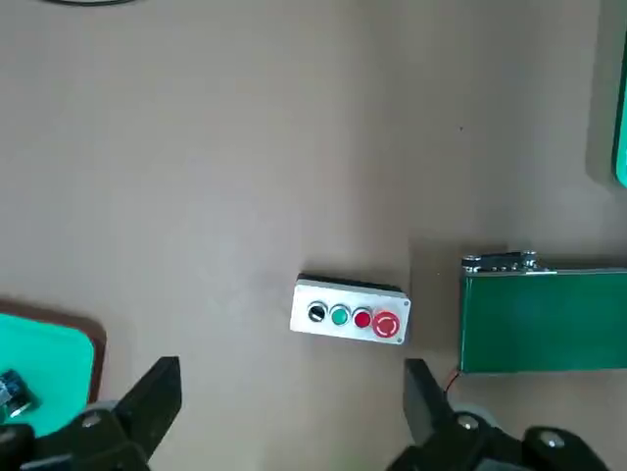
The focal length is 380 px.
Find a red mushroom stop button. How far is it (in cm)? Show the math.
Location: (386, 324)
Edges: (372, 324), (399, 324)
Size in the image = 399 - 372 = 27 px
Real size ~ 3.8 cm
Depth = focal length * real size / size in the image = 380 * 3.8 / 27 = 53.5 cm
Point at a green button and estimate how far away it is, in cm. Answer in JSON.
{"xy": [340, 314], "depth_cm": 54.7}
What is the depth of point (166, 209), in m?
0.597
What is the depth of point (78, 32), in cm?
55.5
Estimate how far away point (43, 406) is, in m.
0.640
